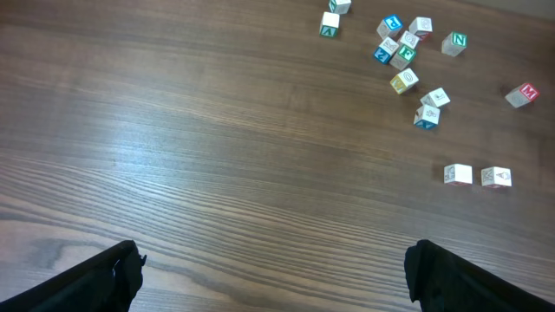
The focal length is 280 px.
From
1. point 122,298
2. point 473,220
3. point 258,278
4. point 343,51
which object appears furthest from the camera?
point 343,51

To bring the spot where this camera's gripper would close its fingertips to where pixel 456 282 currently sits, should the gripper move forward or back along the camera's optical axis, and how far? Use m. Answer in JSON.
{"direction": "back", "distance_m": 0.021}

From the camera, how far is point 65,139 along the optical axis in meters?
0.451

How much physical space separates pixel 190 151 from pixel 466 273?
17.29 inches

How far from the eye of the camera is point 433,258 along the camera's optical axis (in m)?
0.086

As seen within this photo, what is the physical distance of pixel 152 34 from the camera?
0.515 m

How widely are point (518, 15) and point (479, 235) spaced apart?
496 millimetres

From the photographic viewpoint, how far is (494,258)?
18.15 inches

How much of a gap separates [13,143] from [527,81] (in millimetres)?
942

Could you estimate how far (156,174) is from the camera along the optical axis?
448 mm

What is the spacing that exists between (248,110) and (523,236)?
1.700 ft

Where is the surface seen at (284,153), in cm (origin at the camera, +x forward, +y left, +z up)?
(47.7, -1.2, 0.5)

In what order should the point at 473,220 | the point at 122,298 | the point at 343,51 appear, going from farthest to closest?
the point at 343,51
the point at 473,220
the point at 122,298

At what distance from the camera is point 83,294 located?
0.228ft

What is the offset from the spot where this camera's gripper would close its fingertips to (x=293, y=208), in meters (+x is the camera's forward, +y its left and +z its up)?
(0.358, -0.026, -0.050)

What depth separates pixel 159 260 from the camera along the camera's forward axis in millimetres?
415

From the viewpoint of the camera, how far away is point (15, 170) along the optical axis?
0.432 metres

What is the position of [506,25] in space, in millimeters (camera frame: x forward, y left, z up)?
(596, -490, 281)

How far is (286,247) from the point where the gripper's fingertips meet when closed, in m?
0.358

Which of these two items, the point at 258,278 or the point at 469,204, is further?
the point at 469,204

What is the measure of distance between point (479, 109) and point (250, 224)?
18.94 inches

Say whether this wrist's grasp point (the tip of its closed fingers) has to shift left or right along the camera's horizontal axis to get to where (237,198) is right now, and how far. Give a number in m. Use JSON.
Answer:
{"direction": "left", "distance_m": 0.064}

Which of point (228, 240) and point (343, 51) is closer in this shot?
point (228, 240)

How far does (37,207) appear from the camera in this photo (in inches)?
16.53

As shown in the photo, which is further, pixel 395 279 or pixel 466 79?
pixel 466 79

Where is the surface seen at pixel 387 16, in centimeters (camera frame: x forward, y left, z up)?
(57.3, -22.4, 28.7)

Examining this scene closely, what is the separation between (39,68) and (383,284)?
2.212ft
